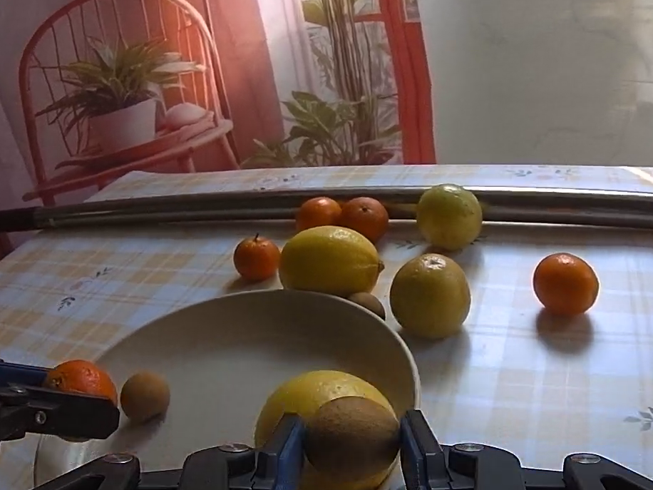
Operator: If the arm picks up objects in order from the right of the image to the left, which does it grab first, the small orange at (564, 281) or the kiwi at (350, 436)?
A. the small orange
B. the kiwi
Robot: A.
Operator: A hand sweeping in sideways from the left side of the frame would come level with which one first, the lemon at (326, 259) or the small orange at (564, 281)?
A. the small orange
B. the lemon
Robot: B.
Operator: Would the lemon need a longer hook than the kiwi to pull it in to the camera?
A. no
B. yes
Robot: B.
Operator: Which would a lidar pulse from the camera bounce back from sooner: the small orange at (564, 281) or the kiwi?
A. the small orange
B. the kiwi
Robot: B.
